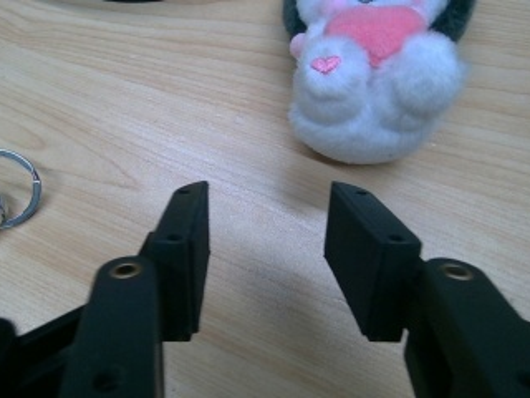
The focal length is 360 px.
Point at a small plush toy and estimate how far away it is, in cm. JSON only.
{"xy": [380, 72], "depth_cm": 11.0}
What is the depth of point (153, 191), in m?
0.145
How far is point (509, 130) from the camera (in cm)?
15.3
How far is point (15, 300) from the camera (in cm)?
12.6
